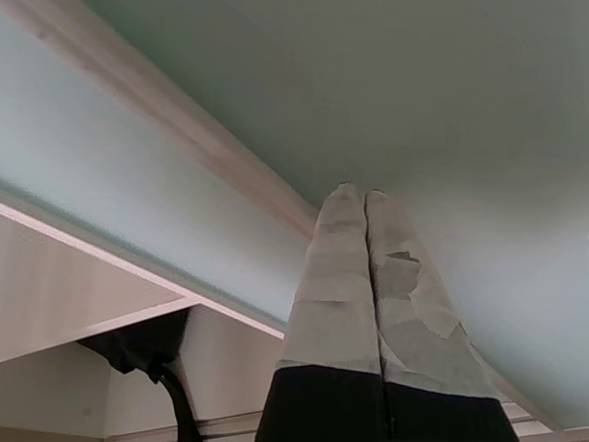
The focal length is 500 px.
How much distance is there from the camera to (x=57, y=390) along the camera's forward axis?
1.002 meters

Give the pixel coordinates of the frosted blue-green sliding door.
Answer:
(550, 104)

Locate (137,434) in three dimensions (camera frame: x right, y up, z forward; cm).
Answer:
(-31.7, -43.3, 100.0)

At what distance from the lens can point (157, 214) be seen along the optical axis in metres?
0.216

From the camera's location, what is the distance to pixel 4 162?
18.6 cm

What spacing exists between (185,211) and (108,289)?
1.023ft

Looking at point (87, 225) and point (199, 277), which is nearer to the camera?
point (87, 225)

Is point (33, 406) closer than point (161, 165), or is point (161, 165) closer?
point (161, 165)

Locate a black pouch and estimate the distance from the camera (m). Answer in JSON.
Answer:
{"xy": [144, 345], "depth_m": 0.973}

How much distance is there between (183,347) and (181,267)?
822 mm

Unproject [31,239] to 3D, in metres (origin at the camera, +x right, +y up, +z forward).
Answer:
(-0.317, -0.023, 0.606)

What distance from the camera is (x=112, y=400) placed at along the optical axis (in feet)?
3.507

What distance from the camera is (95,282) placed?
49.9 cm

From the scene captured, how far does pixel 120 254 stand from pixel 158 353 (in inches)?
31.60

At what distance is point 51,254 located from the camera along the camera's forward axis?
561 millimetres

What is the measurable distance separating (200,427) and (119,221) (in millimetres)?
817

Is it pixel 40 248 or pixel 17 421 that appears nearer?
pixel 40 248

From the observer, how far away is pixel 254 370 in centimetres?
92.4

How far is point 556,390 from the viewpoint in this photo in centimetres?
46.0
